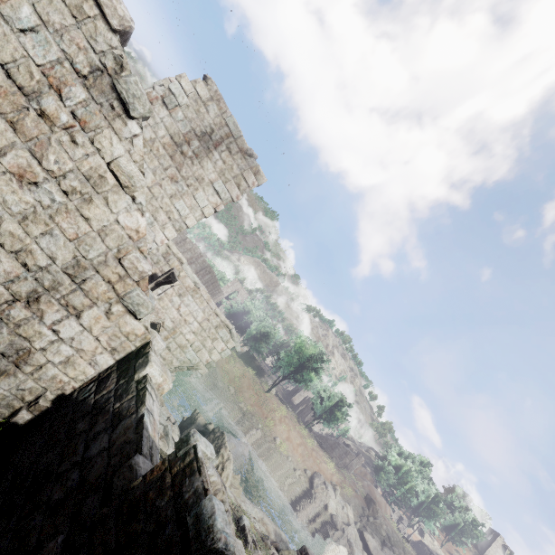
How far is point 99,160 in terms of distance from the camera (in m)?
5.54

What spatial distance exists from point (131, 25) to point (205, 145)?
5541mm

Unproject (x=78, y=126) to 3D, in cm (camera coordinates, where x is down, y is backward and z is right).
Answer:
(-278, -524, -369)

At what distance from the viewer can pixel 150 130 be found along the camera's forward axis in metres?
9.99

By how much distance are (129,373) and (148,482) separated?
10.7 feet

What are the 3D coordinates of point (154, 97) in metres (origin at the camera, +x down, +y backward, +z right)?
(-6.25, -9.87, -4.30)

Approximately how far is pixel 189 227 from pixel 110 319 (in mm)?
5329

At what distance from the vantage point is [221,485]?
3.91 metres

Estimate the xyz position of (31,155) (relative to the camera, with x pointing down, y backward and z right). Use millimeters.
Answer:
(-2173, -5060, -4404)

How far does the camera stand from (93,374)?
263 inches

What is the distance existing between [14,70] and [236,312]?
168ft

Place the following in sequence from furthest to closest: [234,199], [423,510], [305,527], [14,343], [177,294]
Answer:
[423,510], [305,527], [177,294], [234,199], [14,343]

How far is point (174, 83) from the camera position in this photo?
32.7ft

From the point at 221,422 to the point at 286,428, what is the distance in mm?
16924

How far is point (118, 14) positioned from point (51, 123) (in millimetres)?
2278

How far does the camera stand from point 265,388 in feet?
164

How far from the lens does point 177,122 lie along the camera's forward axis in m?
10.3

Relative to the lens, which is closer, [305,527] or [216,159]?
[216,159]

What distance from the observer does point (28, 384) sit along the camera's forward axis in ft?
20.1

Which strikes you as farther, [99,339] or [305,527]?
[305,527]

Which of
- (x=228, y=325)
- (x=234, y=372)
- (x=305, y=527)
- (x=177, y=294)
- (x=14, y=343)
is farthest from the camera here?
(x=234, y=372)

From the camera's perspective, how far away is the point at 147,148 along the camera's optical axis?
1006 cm

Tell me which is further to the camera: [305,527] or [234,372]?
[234,372]
